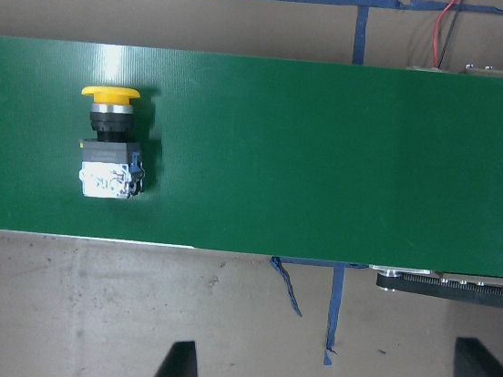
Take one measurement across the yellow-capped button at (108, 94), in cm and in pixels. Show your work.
Physical size ≈ 4.5 cm
Opposite edges: (82, 93), (139, 97)
Size in the image = √((139 − 82)² + (97 − 93)²) = 57 px
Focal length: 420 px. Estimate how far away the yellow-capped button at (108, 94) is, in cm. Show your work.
Depth = focal length × physical size / size in the image = 420 × 4.5 / 57 = 33.2 cm
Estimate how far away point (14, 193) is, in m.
0.332
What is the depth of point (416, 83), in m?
0.318
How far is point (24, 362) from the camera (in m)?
0.416
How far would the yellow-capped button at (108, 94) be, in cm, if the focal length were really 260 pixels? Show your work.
Depth = focal length × physical size / size in the image = 260 × 4.5 / 57 = 20.5 cm
